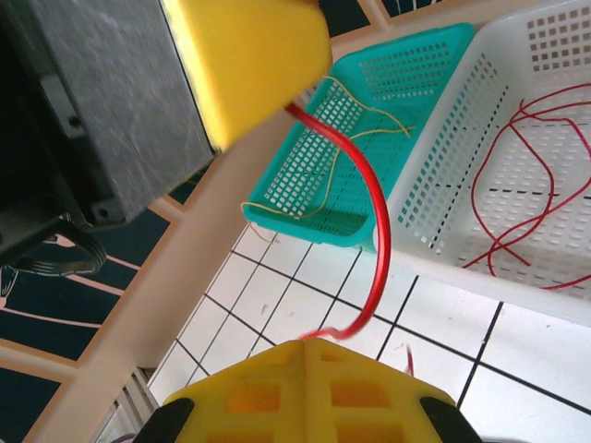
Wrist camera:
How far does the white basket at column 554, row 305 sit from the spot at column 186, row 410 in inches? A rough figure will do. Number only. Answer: 11
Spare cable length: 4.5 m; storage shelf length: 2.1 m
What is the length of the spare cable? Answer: 4.5 m
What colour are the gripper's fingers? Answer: Yellow
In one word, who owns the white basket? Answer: Unknown
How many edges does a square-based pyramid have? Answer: Eight edges
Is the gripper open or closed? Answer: Open
